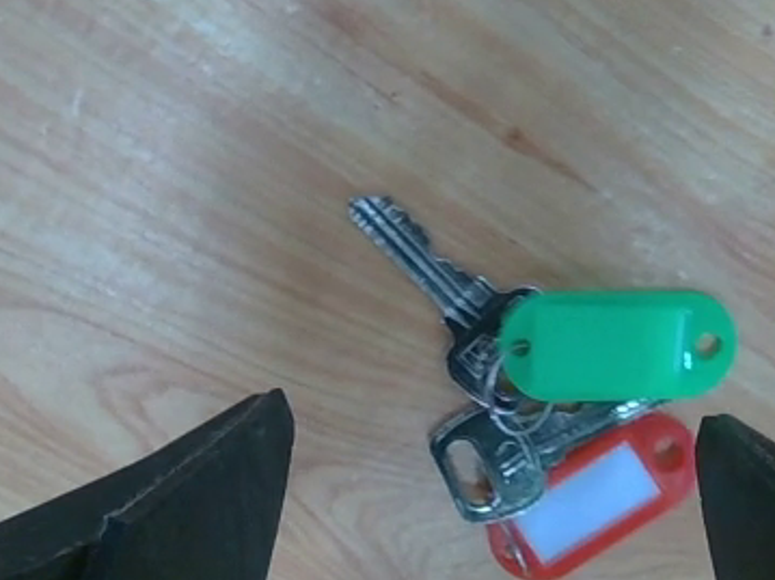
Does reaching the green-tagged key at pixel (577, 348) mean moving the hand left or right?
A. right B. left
A
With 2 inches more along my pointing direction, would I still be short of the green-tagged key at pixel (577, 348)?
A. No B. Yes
A
